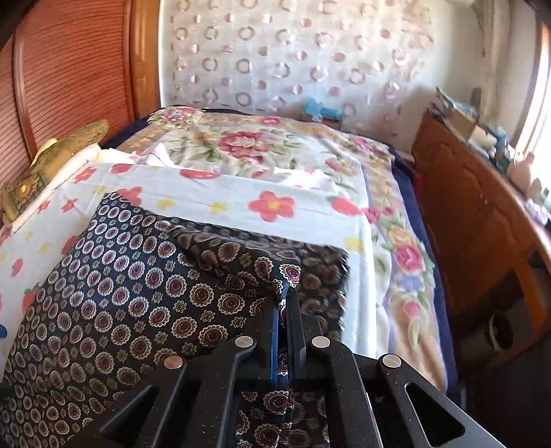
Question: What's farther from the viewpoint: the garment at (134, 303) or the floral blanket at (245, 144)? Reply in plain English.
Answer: The floral blanket lies farther out.

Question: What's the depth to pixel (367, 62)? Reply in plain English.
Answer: Approximately 1.328 m.

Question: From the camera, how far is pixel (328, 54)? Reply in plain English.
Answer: About 1.372 m from the camera.

